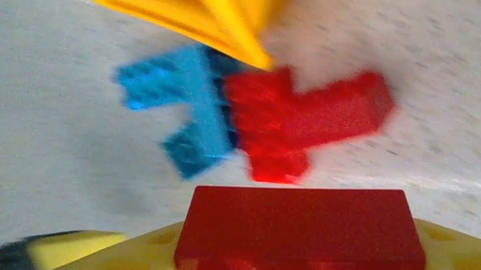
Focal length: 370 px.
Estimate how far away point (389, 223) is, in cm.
8.0
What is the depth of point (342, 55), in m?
0.187
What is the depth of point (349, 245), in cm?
7.4
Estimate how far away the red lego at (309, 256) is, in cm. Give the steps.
Physical span: about 4.8 cm
Opposite edges: (175, 256), (424, 256)
Span in pixels = 424 - 175 = 249 px
Distance = focal length * physical span / span in pixels = 370 * 4.8 / 249 = 7.1 cm
